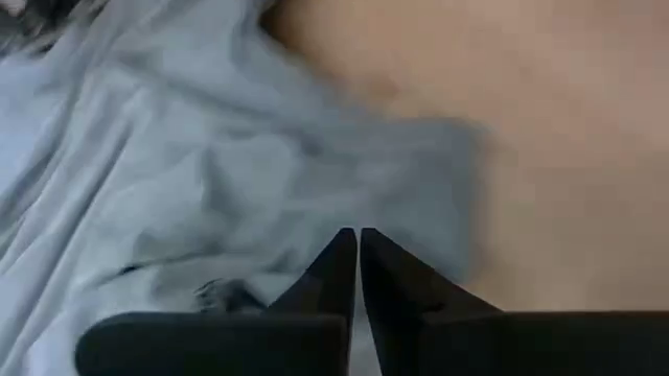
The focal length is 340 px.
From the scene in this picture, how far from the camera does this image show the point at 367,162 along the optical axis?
0.15 metres

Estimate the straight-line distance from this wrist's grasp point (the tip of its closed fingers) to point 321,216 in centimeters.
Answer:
4.4

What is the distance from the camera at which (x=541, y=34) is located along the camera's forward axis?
0.14 meters

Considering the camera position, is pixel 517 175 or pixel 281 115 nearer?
pixel 517 175

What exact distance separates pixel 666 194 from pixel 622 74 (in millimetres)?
46

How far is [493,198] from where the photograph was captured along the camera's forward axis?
131 millimetres

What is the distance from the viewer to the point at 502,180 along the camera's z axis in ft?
0.43

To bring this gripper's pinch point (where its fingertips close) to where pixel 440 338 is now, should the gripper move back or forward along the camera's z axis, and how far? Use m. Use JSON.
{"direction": "back", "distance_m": 0.060}

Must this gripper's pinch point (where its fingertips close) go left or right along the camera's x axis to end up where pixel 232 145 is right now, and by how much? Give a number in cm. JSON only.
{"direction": "left", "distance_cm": 6.2}

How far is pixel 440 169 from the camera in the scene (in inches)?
5.50

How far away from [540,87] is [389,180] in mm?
70

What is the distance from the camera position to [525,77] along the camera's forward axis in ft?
0.45

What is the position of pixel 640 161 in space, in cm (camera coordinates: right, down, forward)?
(10.6, -1.0, 11.6)

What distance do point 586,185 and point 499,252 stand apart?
39mm

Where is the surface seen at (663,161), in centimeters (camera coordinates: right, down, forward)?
(11.1, -0.9, 11.4)

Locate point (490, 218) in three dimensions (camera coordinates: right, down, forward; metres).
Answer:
(0.061, 0.011, 0.130)

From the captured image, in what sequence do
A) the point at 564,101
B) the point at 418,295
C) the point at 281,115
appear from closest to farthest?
the point at 418,295 → the point at 564,101 → the point at 281,115

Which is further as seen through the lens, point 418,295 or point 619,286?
point 619,286

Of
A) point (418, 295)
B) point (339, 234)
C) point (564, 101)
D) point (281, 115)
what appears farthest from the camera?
point (281, 115)

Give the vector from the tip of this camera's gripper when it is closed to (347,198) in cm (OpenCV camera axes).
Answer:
(-0.4, -1.4, 3.9)

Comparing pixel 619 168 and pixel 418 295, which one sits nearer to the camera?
pixel 418 295

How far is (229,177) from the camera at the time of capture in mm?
168

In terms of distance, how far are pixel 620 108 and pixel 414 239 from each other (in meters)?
0.09

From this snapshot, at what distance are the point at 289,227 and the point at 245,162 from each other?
0.133 feet

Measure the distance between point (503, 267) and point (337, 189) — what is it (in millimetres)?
73

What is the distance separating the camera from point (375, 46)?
0.17 metres

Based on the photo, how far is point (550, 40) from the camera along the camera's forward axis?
0.14 metres
